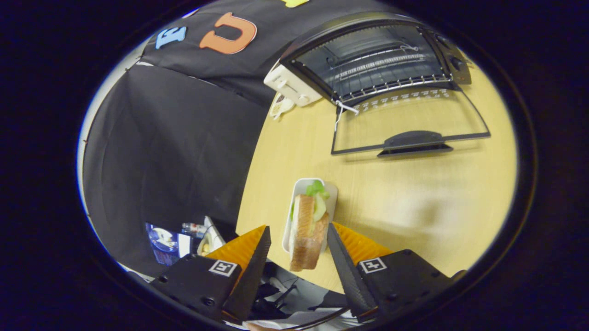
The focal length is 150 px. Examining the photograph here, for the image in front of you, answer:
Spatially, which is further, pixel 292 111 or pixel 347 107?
pixel 292 111

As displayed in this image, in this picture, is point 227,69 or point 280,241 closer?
point 280,241

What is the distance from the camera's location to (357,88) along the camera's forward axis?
0.24 metres

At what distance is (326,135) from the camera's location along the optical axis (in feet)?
1.05

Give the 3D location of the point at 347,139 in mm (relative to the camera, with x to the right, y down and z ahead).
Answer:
(93, -70, 271)

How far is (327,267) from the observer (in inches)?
7.34

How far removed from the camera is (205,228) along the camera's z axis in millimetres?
575

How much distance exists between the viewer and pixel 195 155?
0.63 metres

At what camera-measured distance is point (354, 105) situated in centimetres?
27.5

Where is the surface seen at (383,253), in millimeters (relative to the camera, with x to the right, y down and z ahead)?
(58, 64, 76)

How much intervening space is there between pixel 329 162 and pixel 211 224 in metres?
0.63

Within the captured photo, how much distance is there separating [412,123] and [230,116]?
82.1 cm

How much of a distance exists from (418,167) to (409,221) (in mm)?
85

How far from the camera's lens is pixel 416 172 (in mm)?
160

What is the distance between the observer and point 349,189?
0.23m

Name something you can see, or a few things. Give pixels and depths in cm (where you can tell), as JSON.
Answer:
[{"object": "small white tray", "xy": [302, 185], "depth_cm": 25.2}, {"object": "black toaster oven", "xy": [442, 41]}, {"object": "white pop-up toaster", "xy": [290, 85], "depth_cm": 31.2}, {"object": "wire rack", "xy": [382, 85]}, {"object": "wooden table", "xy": [413, 206], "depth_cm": 14.6}]

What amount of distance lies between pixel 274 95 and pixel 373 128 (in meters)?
0.71

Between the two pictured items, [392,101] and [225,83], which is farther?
[225,83]
